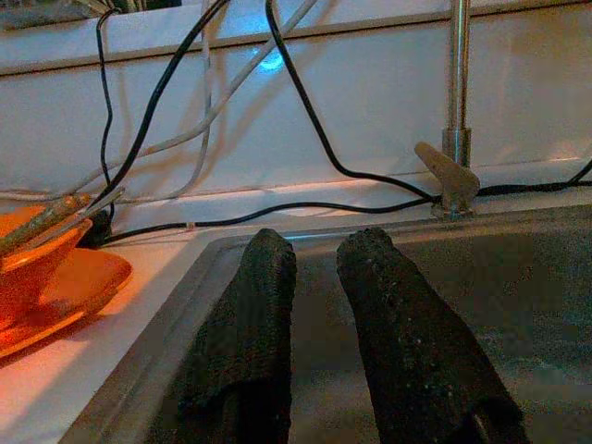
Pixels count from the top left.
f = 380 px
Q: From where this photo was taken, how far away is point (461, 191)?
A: 13.5in.
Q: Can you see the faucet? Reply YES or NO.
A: YES.
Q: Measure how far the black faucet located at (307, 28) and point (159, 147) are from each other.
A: This photo doesn't show any black faucet.
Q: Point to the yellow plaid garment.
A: I don't see the yellow plaid garment anywhere in the frame.
